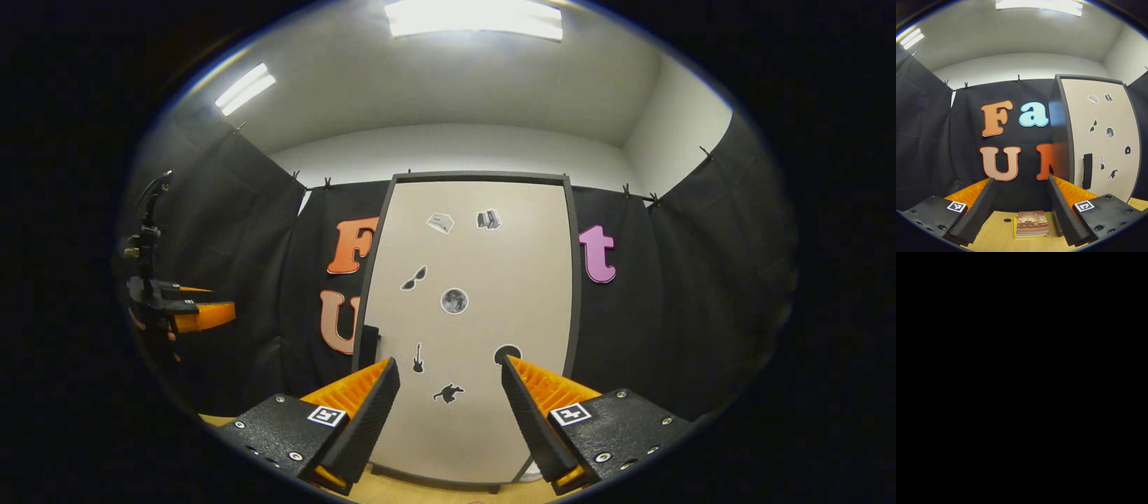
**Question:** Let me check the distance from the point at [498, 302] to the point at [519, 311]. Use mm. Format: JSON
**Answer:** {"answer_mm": 36}

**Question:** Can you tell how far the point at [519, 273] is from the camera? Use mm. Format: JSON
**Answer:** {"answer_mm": 351}

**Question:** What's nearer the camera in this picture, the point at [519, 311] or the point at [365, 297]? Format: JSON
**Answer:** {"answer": "point at [519, 311]"}

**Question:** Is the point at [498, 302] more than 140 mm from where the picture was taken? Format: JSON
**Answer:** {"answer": true}

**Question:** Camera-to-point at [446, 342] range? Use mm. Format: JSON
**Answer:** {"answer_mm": 335}

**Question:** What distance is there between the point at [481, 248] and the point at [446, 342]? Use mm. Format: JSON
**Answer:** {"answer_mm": 185}

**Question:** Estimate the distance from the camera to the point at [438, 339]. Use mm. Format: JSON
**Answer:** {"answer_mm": 338}

